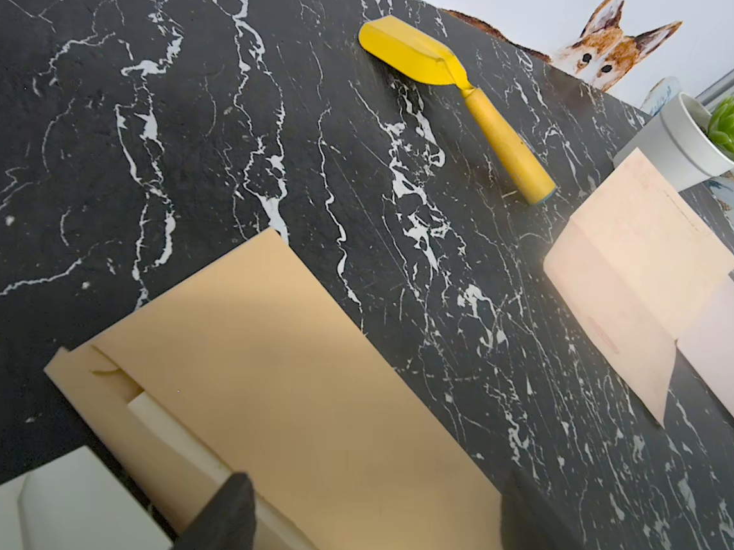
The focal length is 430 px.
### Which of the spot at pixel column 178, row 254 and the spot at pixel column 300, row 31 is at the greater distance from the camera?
The spot at pixel column 300, row 31

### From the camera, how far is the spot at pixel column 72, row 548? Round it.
13 centimeters

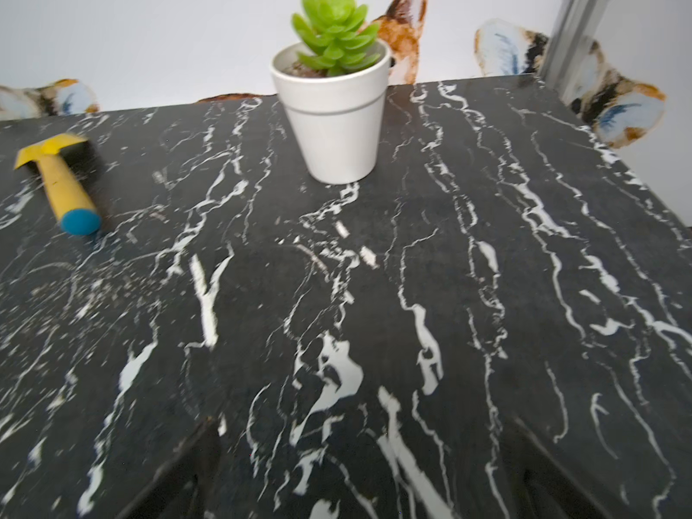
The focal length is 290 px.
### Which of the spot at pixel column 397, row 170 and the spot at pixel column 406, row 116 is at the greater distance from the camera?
The spot at pixel column 406, row 116

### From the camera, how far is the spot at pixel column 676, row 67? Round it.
25 centimeters

